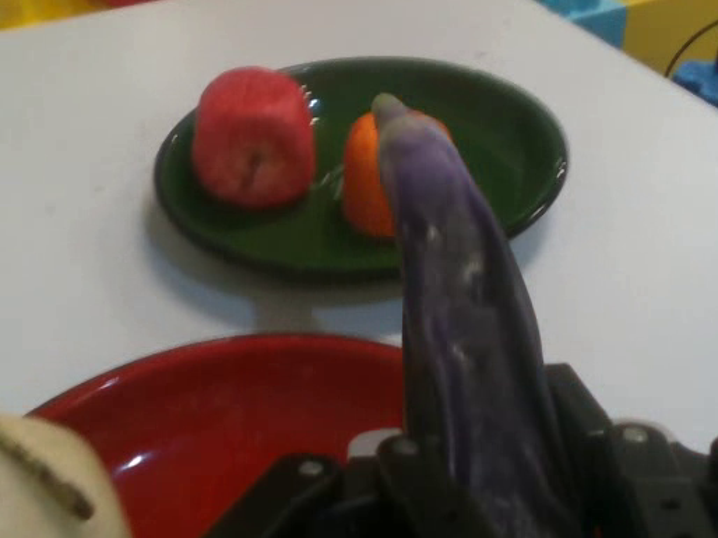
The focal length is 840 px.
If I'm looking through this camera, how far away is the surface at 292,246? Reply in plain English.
From the lens, the surface at 292,246 is about 17.2in away.

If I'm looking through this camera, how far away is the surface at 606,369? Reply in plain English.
From the lens, the surface at 606,369 is about 14.4in away.

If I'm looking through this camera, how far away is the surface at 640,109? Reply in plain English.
From the lens, the surface at 640,109 is about 21.2in away.

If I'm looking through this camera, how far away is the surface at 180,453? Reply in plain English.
From the lens, the surface at 180,453 is about 12.9in away.

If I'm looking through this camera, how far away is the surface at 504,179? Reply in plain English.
From the lens, the surface at 504,179 is about 18.2in away.

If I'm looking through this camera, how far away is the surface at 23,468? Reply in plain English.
From the lens, the surface at 23,468 is about 9.0in away.

